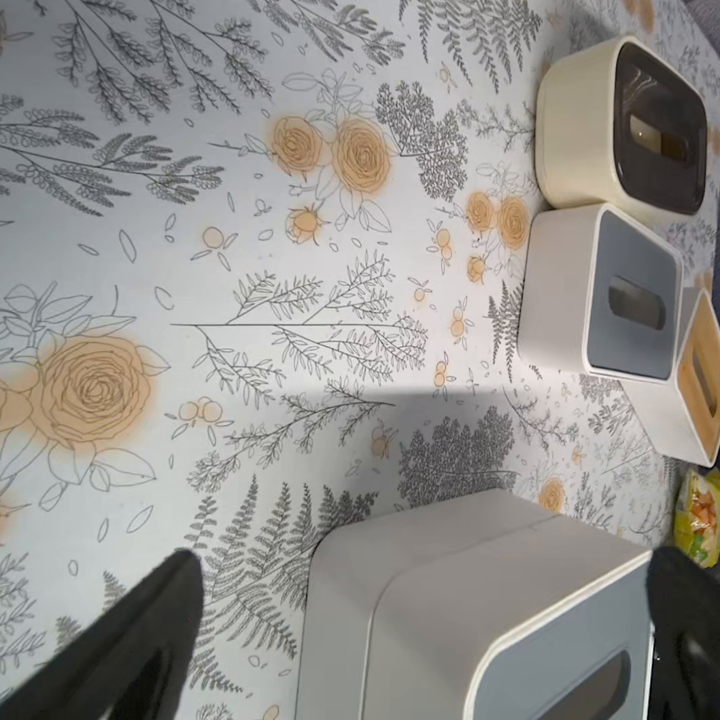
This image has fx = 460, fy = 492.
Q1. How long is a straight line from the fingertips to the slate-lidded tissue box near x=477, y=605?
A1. Around 13.0 cm.

